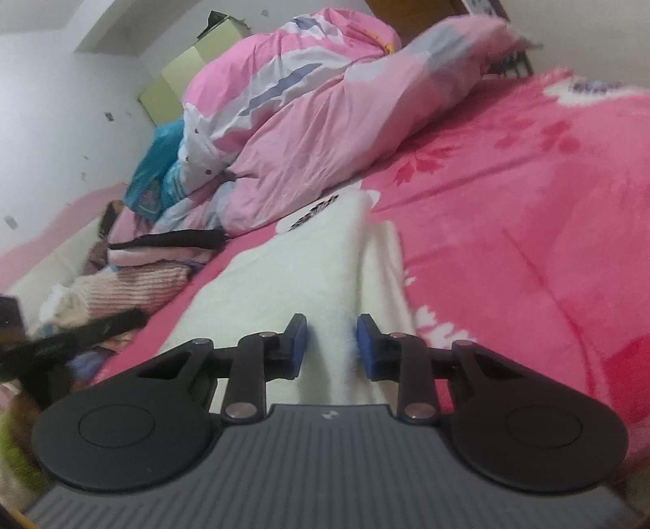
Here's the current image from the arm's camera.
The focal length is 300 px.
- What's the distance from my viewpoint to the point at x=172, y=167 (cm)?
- Approximately 88.5cm.
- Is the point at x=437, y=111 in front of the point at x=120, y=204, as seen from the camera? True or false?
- True.
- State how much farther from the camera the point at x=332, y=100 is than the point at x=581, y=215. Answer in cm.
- Approximately 41.7cm.
